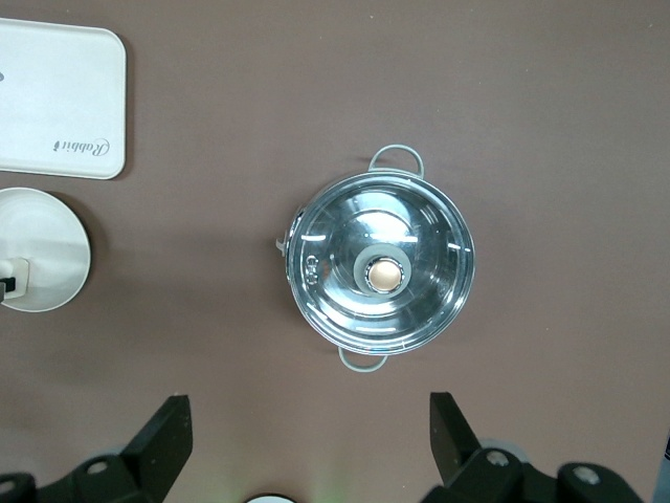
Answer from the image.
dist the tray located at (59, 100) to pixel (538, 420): 94.0 cm.
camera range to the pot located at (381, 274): 47.1 cm.
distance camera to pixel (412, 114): 62.0 cm.
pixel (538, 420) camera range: 69.4 cm.
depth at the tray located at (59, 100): 61.7 cm.
